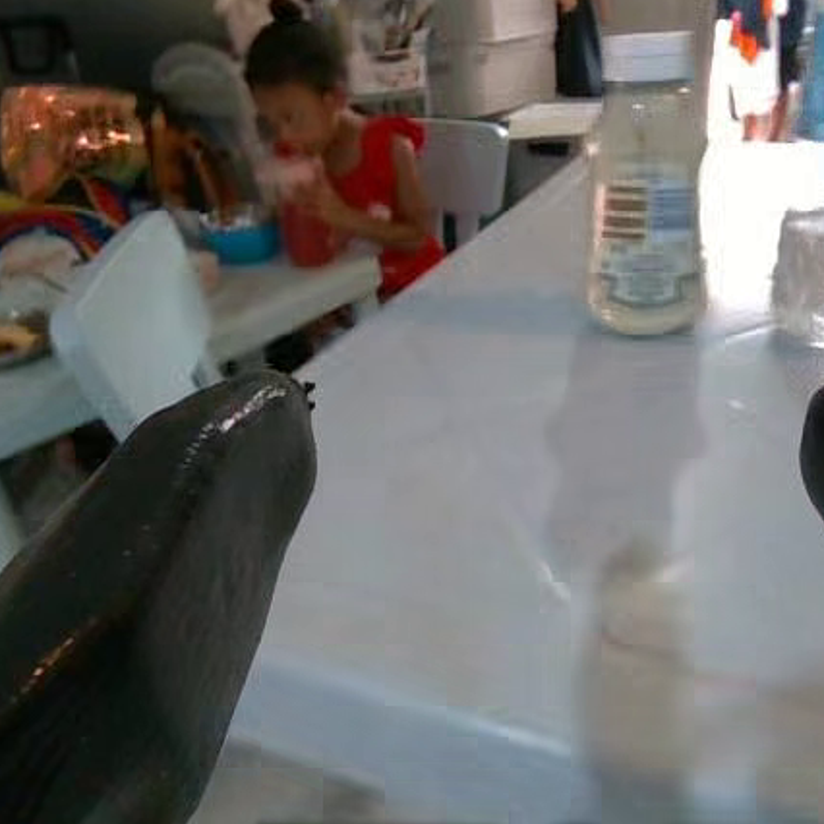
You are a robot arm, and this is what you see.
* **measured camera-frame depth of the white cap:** 0.340 metres.
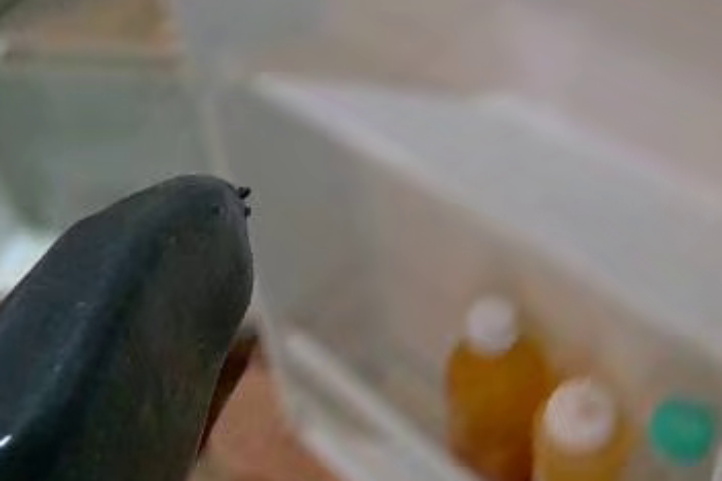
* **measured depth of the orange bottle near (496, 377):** 0.499 metres.
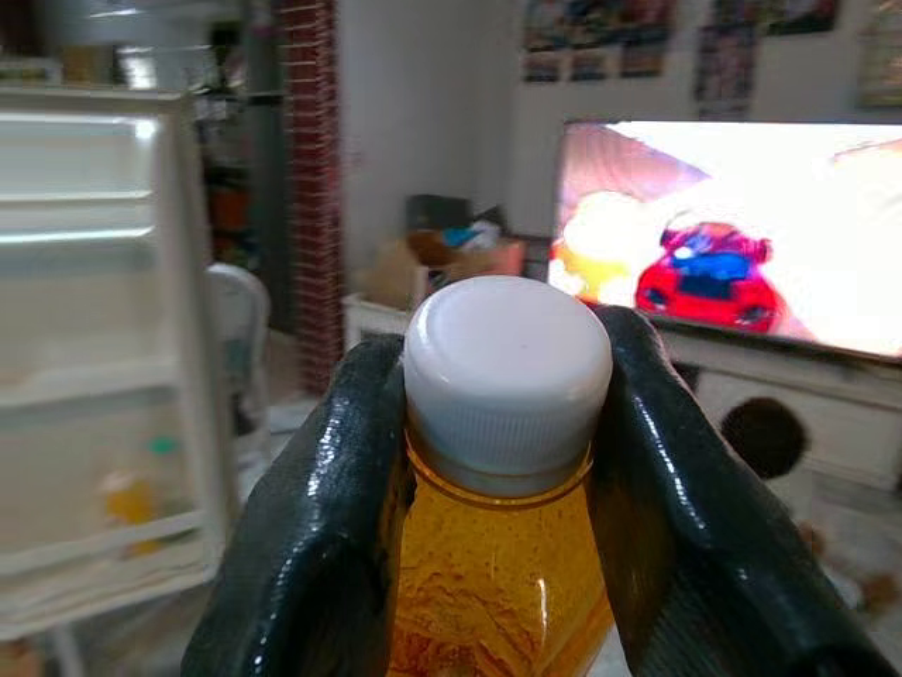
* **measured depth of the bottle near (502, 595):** 0.091 metres.
